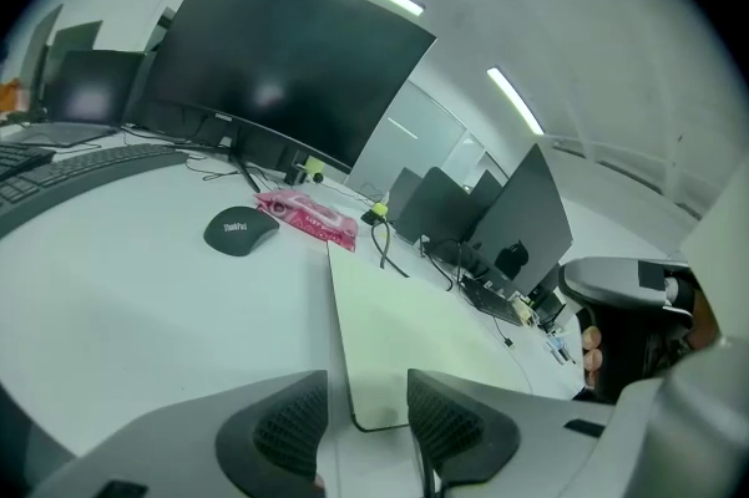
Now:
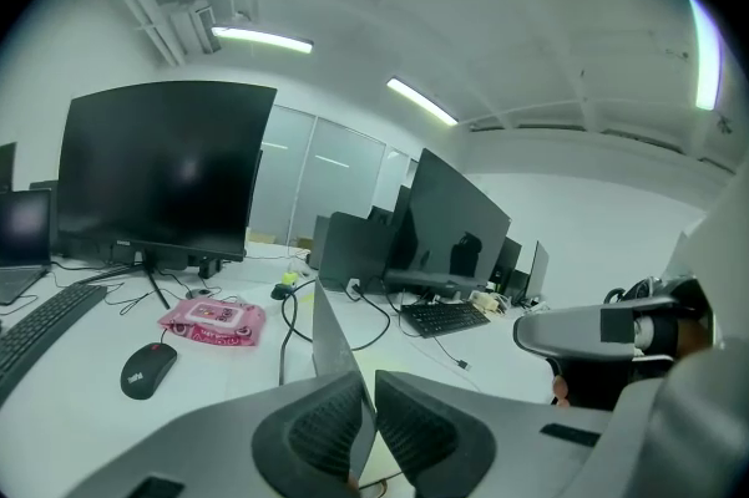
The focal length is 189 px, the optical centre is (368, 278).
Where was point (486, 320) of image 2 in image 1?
[520, 323]
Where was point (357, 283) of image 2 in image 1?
[427, 241]
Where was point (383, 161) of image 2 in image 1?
[457, 144]
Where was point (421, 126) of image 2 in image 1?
[506, 124]
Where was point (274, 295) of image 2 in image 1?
[365, 219]
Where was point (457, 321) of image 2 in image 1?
[502, 311]
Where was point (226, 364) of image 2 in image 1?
[328, 255]
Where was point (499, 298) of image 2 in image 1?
[531, 311]
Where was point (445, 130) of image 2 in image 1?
[528, 136]
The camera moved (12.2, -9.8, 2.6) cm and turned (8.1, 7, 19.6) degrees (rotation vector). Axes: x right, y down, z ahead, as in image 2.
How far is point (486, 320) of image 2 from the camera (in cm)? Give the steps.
Match in image 1: (520, 323)
Lens distortion: too large to triangulate
Depth ≈ 70.2 cm
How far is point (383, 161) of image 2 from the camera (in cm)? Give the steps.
Match in image 1: (457, 144)
Lens distortion: too large to triangulate
Depth ≈ 302.7 cm
